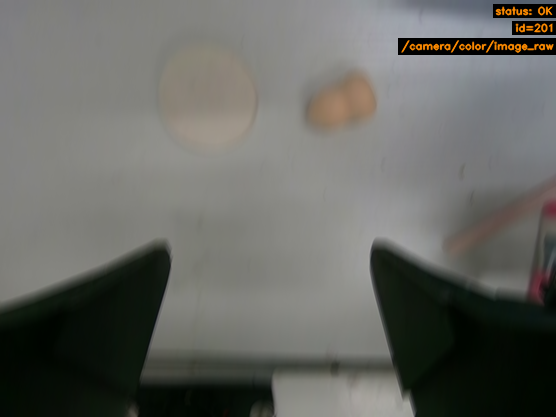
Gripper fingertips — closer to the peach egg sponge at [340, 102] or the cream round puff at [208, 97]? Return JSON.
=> {"value": "peach egg sponge"}
